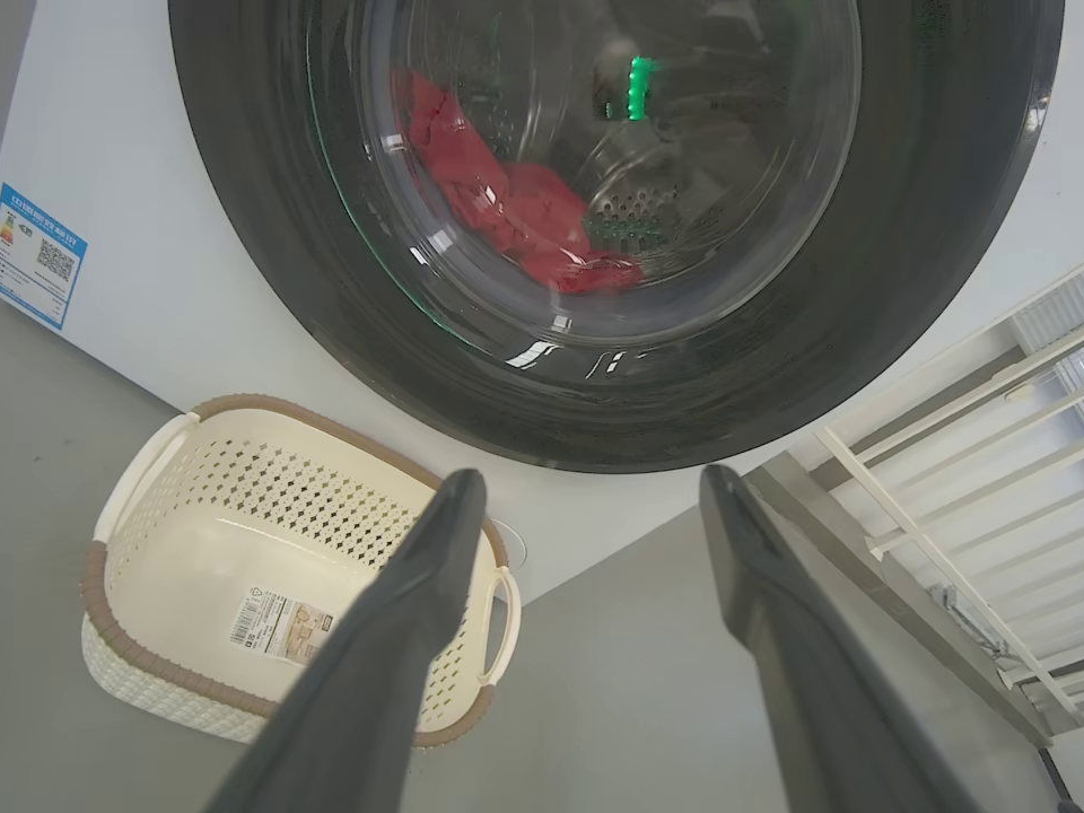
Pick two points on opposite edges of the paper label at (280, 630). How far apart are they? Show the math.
True size ≈ 5.3 cm
Edges: (271, 657), (292, 599)
Size in the image = sqrt((292 - 271)^2 + (657 - 599)^2) = 62 px
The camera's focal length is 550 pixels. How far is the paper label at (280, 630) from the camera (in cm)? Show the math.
Distance = focal length * true size / size in the image = 550 * 5.3 / 62 = 47.0 cm
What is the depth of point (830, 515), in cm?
163.0
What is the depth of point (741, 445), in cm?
44.1
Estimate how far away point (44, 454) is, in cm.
44.1
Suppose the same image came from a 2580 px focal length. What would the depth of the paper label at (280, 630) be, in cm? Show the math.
Distance = focal length * true size / size in the image = 2580 * 5.3 / 62 = 220.5 cm
